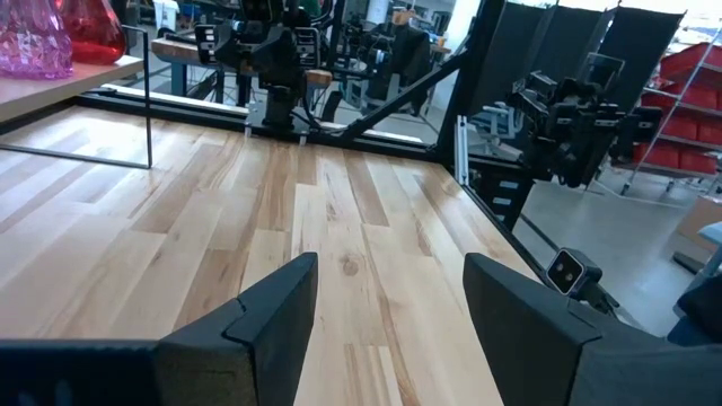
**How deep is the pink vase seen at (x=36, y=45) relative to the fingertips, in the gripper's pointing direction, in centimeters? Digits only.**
21.3

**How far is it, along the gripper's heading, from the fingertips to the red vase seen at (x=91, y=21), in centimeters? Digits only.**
31.7

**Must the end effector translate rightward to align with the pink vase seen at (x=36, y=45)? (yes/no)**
No.

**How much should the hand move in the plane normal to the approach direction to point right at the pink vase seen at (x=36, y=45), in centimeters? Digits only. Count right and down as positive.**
[-26.8, -7.7]

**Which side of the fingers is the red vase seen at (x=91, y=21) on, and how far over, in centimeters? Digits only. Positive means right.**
-29.1

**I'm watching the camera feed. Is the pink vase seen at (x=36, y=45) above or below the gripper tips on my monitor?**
Above.

